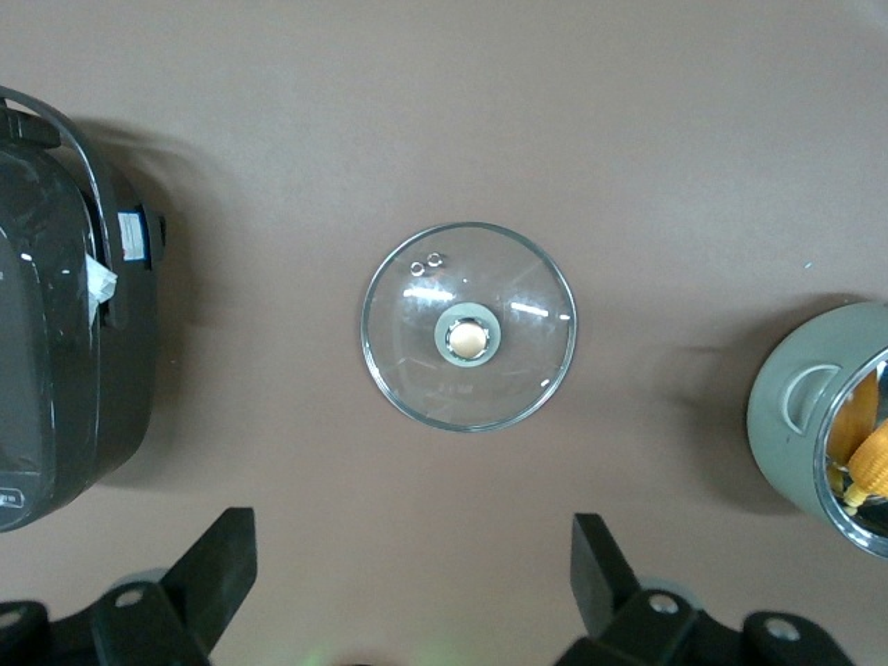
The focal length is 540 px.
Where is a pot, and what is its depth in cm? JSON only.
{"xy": [798, 418], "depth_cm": 50.6}
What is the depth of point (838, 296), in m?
0.598
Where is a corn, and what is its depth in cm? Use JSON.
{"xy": [867, 450], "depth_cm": 56.0}
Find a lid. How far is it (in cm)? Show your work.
Position in the image: (471, 326)
Edges: (362, 326), (575, 326)
Size in the image = 575 - 362 = 213 px
True size ≈ 23.9 cm
Depth = focal length × true size / size in the image = 540 × 23.9 / 213 = 60.6 cm
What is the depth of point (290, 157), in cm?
57.3
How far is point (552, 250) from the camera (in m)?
0.591
